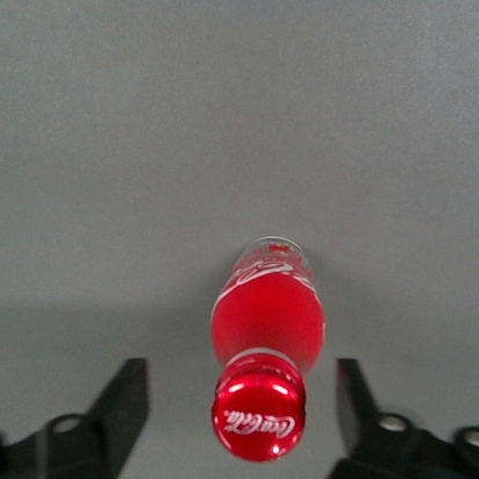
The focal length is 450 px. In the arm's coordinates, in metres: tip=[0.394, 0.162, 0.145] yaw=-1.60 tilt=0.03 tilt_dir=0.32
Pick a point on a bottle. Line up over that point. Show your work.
Bottle: pixel (267, 315)
Going straight down, the gripper lands at: (236, 376)
Error right in the image ≈ 0.012 m
Error up in the image ≈ 0.016 m
Image right, in the arm's axes = (cos(yaw), sin(yaw)) = (cos(-1.60), sin(-1.60)) = (-0.029, -1.000)
Image up, in the arm's axes = (-sin(yaw), cos(yaw)) = (1.000, -0.029)
Move = error right · image right + error up · image up = 0.012 · (-0.029, -1.000) + 0.016 · (1.000, -0.029) = (0.016, -0.012) m
New position = tip + move = (0.394, 0.162) + (0.016, -0.012) = (0.410, 0.150) m
Distance to move = √(0.016² + (-0.012)²) = 0.02000 m
Lined up before the move (within 0.02 m)? 0.02000 ≥ 0.02, so no
